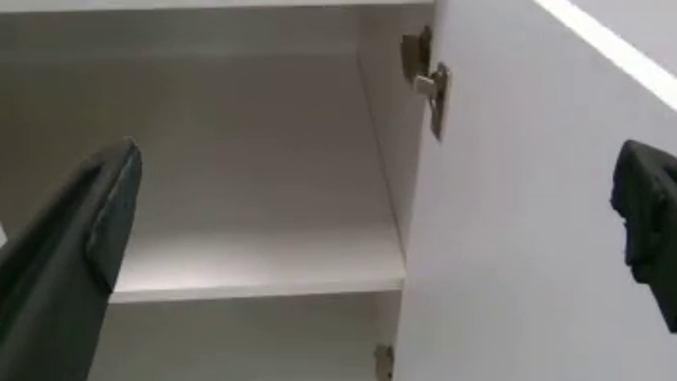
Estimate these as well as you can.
The camera depth at the spot at (495, 168) is 0.402 m.
The camera depth at the spot at (547, 313) is 0.357 m.
From where the picture was taken, the spot at (302, 346) is about 0.870 m away.
